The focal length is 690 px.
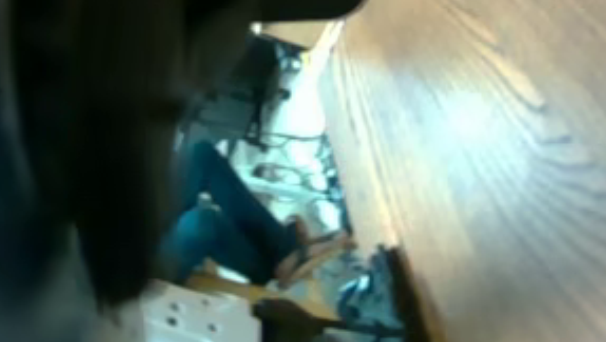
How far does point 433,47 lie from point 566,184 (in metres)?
0.265

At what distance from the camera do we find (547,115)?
1.716 feet

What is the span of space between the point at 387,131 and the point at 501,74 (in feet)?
0.622

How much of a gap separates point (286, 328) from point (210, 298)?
0.060m

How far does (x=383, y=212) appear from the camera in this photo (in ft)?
2.371

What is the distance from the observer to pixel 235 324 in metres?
0.466

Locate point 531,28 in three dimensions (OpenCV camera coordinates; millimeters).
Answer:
(179, -115, 569)

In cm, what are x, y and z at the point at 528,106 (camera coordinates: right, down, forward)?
(16.9, -5.0, 54.7)

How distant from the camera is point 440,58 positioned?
697 mm

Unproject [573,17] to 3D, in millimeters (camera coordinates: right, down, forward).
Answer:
(194, -113, 523)

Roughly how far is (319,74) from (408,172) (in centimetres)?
36.2

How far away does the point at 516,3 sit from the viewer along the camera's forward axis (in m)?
0.596

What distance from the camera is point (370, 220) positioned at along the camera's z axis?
74.3 centimetres

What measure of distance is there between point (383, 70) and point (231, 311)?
43.0 cm

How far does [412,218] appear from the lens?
0.665m

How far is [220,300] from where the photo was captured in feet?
1.548

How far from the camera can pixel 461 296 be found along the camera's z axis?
56.5 centimetres
